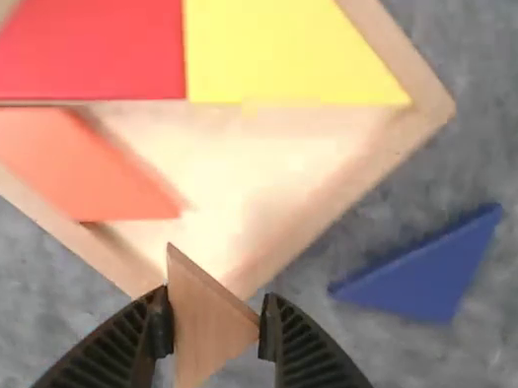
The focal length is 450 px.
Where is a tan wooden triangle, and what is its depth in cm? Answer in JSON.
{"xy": [204, 337], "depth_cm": 12.5}
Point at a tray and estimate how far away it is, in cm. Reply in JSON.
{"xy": [428, 110], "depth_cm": 14.7}
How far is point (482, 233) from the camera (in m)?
0.162
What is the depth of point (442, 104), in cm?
14.6
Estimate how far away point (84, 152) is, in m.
0.145
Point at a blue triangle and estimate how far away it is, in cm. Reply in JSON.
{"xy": [428, 278], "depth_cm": 16.8}
